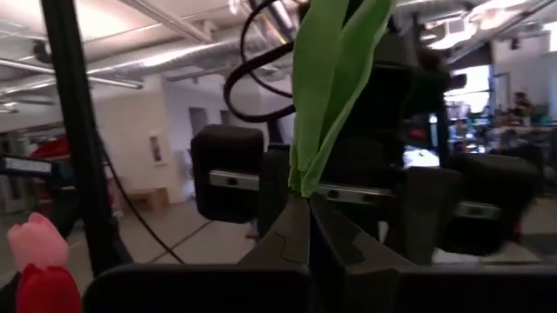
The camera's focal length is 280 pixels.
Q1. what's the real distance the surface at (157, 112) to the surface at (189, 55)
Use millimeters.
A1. 1354

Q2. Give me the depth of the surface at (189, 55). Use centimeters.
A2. 485

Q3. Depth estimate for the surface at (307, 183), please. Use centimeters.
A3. 11

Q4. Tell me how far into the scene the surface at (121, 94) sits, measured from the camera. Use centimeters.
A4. 528

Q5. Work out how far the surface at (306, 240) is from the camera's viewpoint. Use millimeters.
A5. 69

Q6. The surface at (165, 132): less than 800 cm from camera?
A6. yes

